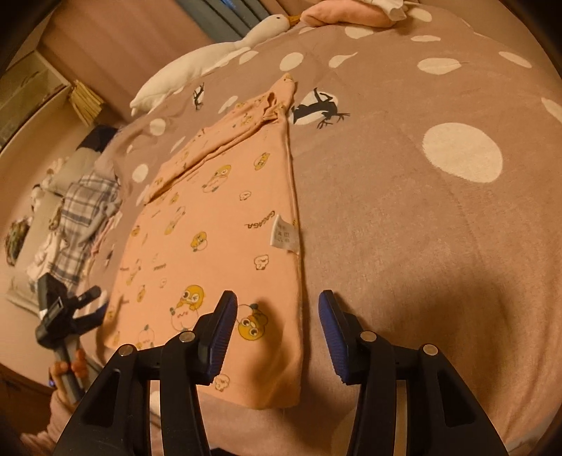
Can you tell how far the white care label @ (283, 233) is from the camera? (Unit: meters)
0.133
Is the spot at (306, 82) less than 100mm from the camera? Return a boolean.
false
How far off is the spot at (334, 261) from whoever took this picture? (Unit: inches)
4.9
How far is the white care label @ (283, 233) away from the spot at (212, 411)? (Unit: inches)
5.3
